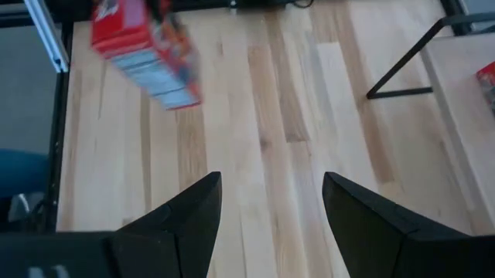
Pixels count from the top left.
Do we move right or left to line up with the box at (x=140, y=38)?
left
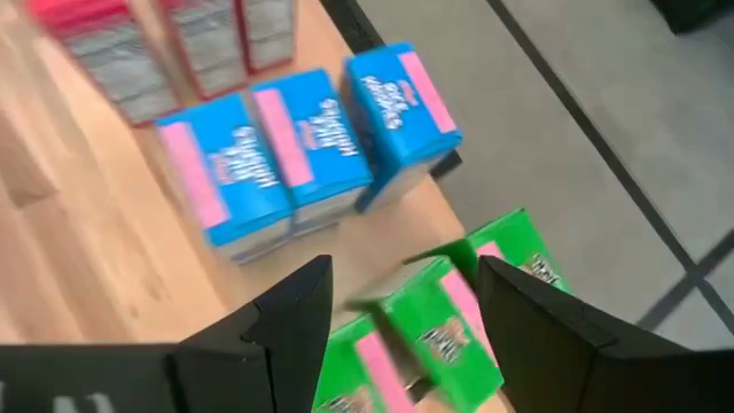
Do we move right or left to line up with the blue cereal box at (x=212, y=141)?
left
